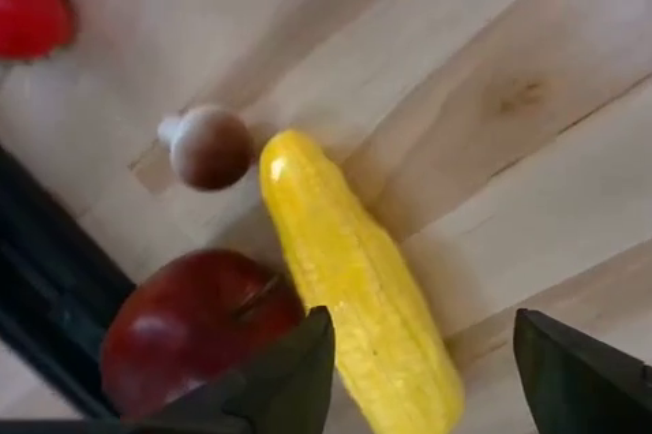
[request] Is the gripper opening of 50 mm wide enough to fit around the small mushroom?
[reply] yes
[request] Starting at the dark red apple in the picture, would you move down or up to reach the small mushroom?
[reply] up
